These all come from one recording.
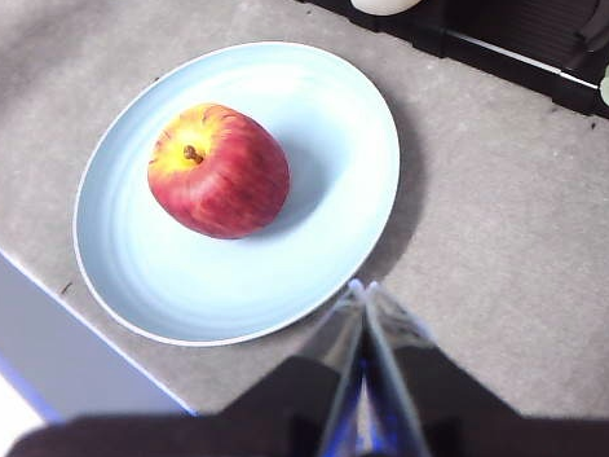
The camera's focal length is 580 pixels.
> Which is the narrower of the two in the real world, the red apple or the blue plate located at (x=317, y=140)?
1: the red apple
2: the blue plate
1
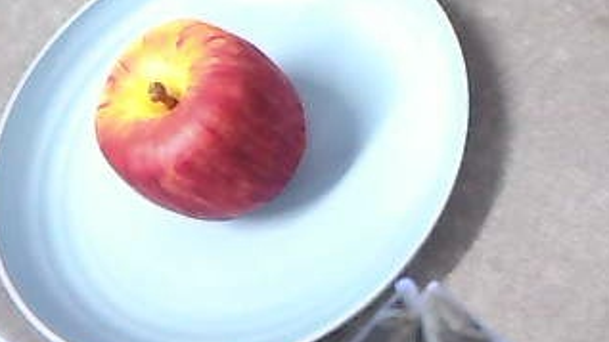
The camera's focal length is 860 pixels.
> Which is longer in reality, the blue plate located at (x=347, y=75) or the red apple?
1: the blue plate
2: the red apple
1
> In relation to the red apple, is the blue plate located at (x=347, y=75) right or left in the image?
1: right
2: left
1
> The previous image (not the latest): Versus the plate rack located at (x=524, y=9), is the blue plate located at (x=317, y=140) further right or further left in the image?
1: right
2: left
2
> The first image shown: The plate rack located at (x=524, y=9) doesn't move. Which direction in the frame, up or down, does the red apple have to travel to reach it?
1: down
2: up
2
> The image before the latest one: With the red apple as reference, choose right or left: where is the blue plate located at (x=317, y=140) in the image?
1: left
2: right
2
